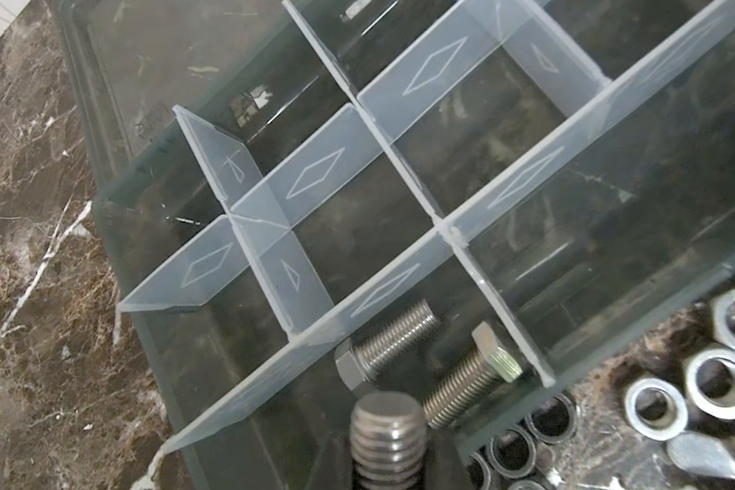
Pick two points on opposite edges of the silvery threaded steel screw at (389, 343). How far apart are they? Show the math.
Real size ≈ 3.9 cm
Edge pixels: (360, 364), (433, 314)
Size in pixels = sqrt((433 - 360)^2 + (364 - 314)^2) = 88 px
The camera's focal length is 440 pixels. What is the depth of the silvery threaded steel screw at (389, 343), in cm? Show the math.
Depth = focal length * real size / size in pixels = 440 * 3.9 / 88 = 19.5 cm
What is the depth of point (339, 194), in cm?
23.7
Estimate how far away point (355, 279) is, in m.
0.225
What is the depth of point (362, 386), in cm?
19.5
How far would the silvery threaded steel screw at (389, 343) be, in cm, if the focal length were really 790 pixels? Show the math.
Depth = focal length * real size / size in pixels = 790 * 3.9 / 88 = 35.0 cm
